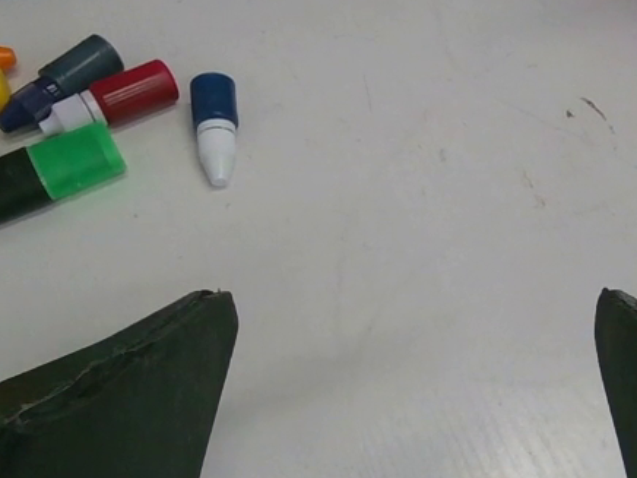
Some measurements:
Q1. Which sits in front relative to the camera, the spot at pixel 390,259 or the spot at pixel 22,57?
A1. The spot at pixel 390,259

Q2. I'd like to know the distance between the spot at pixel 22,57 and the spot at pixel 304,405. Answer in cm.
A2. ~21.9 cm

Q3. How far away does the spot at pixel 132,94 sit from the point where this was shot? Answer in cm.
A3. ~30.1 cm

